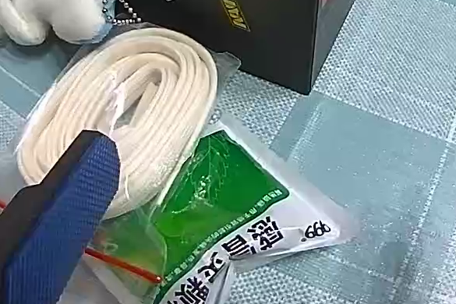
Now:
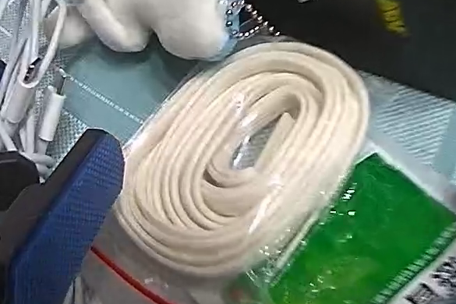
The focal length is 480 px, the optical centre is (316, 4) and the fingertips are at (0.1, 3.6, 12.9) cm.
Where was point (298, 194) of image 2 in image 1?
[155, 154]
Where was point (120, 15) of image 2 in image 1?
[24, 13]
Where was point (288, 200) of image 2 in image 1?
[146, 159]
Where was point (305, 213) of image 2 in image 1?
[161, 173]
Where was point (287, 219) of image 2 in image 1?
[146, 176]
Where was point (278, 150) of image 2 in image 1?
[143, 114]
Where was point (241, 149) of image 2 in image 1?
[117, 111]
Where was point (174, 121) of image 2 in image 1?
[66, 94]
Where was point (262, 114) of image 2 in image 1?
[133, 86]
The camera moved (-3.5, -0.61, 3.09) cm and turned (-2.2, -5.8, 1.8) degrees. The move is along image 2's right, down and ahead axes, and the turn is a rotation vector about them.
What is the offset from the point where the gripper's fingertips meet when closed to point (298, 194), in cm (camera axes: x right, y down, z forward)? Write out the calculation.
In image 1: (155, 154)
Lens distortion: too large to triangulate
Depth by eye ≈ 12.0 cm
Right of the camera ≈ -0.5 cm
Down from the camera ≈ 5.0 cm
Offset = (right, down, depth) - fingertips = (-0.5, 5.0, 12.0) - (0.1, 3.6, 12.9) = (-0.6, 1.4, -0.9) cm
Between the fingers? maybe
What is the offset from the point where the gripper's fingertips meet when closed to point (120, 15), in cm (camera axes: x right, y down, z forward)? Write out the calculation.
In image 1: (24, 13)
Lens distortion: too large to triangulate
Depth by eye ≈ 16.5 cm
Right of the camera ≈ -7.2 cm
Down from the camera ≈ 0.4 cm
Offset = (right, down, depth) - fingertips = (-7.2, 0.4, 16.5) - (0.1, 3.6, 12.9) = (-7.3, -3.2, 3.6) cm
Between the fingers? no
